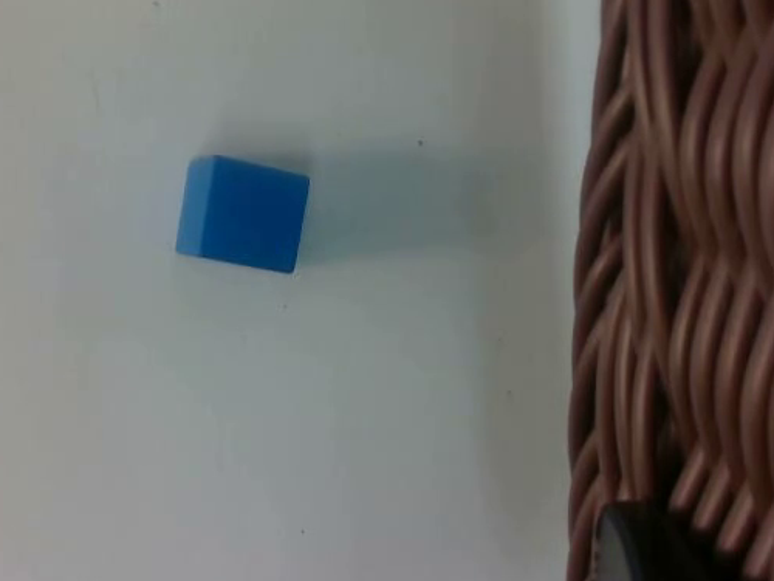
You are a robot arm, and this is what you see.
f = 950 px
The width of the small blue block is 3.7 centimeters.
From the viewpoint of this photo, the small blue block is 26.7 centimeters away.
